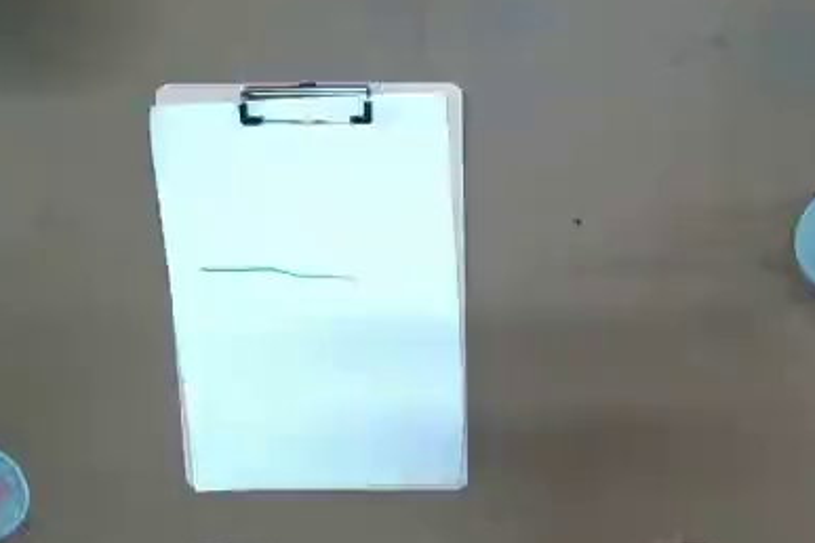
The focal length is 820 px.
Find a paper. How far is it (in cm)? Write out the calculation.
Location: (312, 255)
Opposite edges: (302, 127), (319, 486)
Size in the image = √((319 − 302)² + (486 − 127)²) = 359 px
True size ≈ 27.6 cm
Depth = focal length × true size / size in the image = 820 × 27.6 / 359 = 63.0 cm
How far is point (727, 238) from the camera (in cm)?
60.1
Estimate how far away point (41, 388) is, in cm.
63.0
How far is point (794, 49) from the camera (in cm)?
57.4
